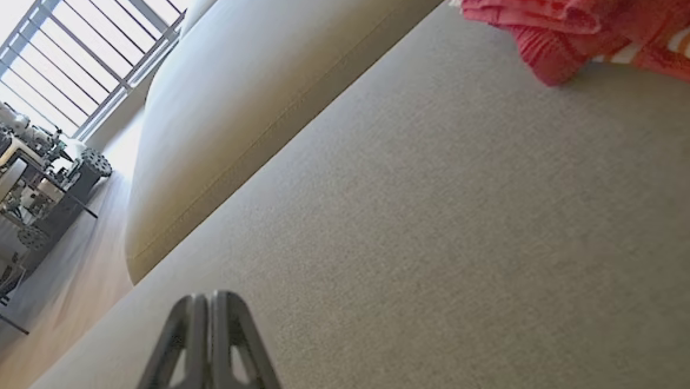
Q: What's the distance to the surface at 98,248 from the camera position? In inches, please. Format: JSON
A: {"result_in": 91.4}
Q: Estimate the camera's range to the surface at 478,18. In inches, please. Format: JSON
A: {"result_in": 13.2}
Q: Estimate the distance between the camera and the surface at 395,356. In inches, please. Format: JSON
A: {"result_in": 9.7}
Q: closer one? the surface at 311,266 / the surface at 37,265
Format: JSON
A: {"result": "surface at 311,266"}
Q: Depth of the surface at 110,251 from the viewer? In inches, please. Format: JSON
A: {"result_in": 84.7}
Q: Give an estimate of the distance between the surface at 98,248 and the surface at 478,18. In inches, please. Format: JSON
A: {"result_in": 90.2}
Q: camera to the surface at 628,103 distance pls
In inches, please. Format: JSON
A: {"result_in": 10.5}
